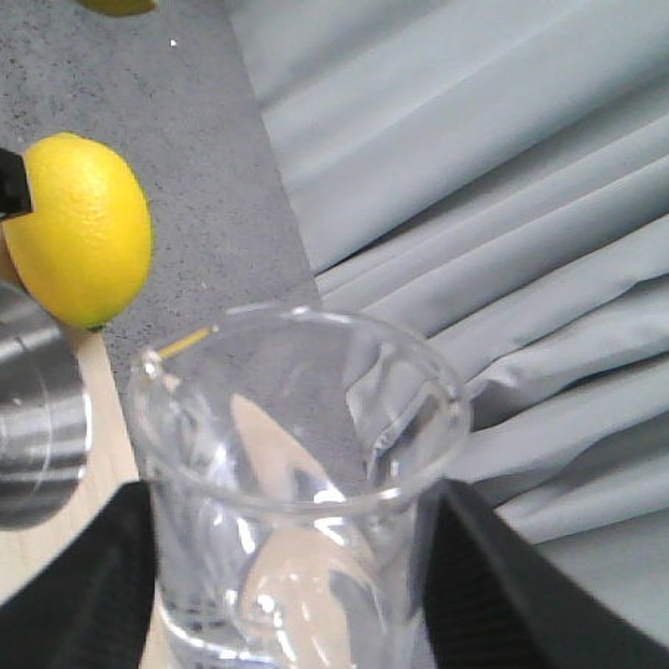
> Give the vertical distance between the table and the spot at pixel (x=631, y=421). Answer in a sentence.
Its height is 200 mm.
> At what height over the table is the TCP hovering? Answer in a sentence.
I'd estimate 174 mm.
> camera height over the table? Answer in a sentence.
The camera is at 232 mm.
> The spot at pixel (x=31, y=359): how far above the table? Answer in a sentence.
Its height is 131 mm.
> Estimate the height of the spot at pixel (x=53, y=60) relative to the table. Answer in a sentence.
Its height is 0 mm.
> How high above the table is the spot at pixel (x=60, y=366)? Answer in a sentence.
It's 134 mm up.
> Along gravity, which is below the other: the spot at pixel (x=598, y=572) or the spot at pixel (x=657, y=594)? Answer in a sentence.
It's the spot at pixel (x=598, y=572).
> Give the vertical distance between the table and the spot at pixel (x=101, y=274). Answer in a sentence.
Its height is 53 mm.
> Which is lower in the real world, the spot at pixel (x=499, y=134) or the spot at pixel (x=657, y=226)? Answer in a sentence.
It's the spot at pixel (x=499, y=134).
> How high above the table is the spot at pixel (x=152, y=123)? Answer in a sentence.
It's 0 mm up.
